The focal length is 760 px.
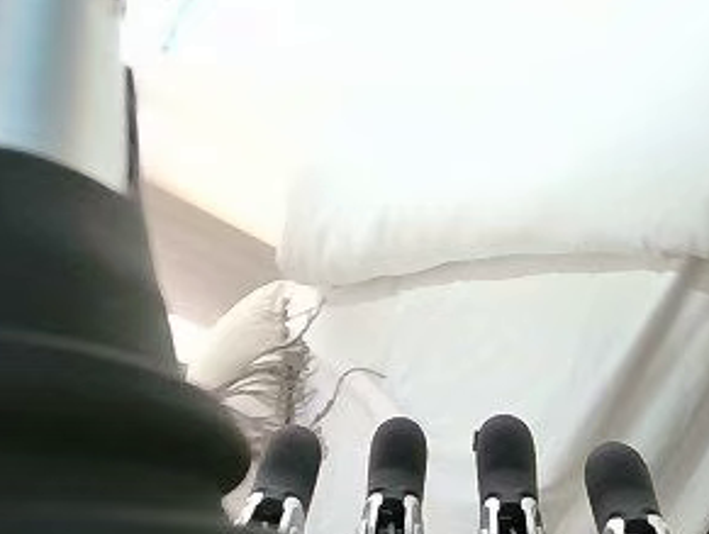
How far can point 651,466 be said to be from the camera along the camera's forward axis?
2.061 feet

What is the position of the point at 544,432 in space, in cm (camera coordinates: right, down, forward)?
(17.1, 14.7, 66.1)

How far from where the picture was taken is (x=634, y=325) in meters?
0.63

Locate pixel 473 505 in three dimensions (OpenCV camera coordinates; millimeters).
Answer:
(115, 227, 705)

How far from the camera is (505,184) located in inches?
30.79

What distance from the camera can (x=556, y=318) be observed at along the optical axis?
2.403ft

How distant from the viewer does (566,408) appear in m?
0.65

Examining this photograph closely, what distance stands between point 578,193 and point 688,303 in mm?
138

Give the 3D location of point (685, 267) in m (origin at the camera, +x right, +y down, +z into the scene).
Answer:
(0.275, 0.000, 0.616)

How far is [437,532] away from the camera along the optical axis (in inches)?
28.74

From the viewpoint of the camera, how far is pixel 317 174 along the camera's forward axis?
1453 mm

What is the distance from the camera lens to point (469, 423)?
0.78 m

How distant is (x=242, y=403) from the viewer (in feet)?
4.43
